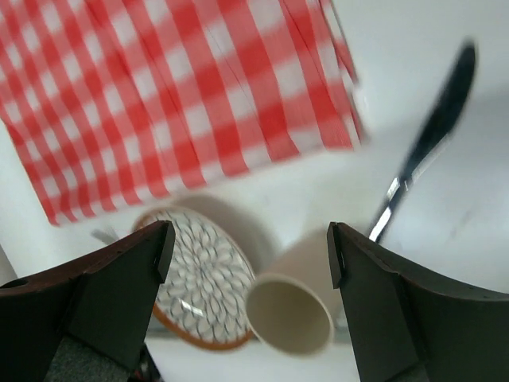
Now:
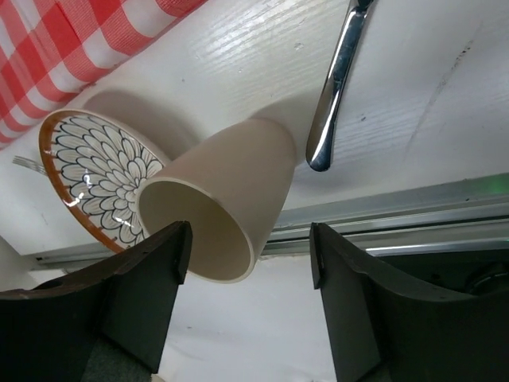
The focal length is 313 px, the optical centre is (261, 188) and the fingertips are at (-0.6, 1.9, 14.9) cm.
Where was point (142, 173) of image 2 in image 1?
[211, 259]
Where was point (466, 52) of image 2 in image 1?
[469, 219]
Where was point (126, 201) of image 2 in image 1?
[185, 281]
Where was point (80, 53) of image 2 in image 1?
[196, 171]
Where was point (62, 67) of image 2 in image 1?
[177, 176]
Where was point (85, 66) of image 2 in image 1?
[196, 179]
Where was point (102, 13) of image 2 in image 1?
[223, 151]
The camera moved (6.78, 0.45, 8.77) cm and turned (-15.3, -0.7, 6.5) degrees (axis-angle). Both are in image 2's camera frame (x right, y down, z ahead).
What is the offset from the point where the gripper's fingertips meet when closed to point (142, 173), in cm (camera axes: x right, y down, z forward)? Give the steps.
Match in image 1: (211, 259)
Lens distortion: small
Without the rotation = (211, 259) rotated by (15.3, 0.7, -6.5) degrees = (220, 179)
Shift in x = 220 - 142 = 78 px
Pixels from centre = 220 - 261 = -41 px
Depth = (focal length * move right - pixels from centre * move ahead) / shift = (313 * 6.78 - (-41) * 8.77) / 78 = (2122.14 - (-359.57)) / 78 = 2481.71 / 78 = 31.8 cm
Right of the camera = (x - centre x) * depth / focal length = (142 - 261) * 31.8 / 313 = -12.1 cm
Down from the camera = (y - centre y) * depth / focal length = (173 - 188) * 31.8 / 313 = -1.5 cm
From the fingertips = (right, down, depth) - fingertips = (-12.1, -1.5, 31.8) - (-0.6, 1.9, 14.9) = (-11.5, -3.4, 16.9) cm
Would closing now pinch that exact spot? no
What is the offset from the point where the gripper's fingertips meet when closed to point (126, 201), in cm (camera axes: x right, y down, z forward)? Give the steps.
Match in image 1: (185, 281)
Lens distortion: small
Without the rotation = (185, 281) rotated by (15.3, 0.7, -6.5) degrees = (198, 202)
Shift in x = 198 - 126 = 72 px
Pixels from centre = 198 - 261 = -63 px
Depth = (focal length * move right - pixels from centre * move ahead) / shift = (313 * 6.78 - (-63) * 8.77) / 72 = (2122.14 - (-552.51)) / 72 = 2674.65 / 72 = 37.1 cm
Right of the camera = (x - centre x) * depth / focal length = (126 - 261) * 37.1 / 313 = -16.0 cm
Down from the camera = (y - centre y) * depth / focal length = (201 - 188) * 37.1 / 313 = 1.5 cm
From the fingertips = (right, down, depth) - fingertips = (-16.0, 1.5, 37.1) - (-0.6, 1.9, 14.9) = (-15.4, -0.4, 22.2) cm
Would closing now pinch that exact spot? no
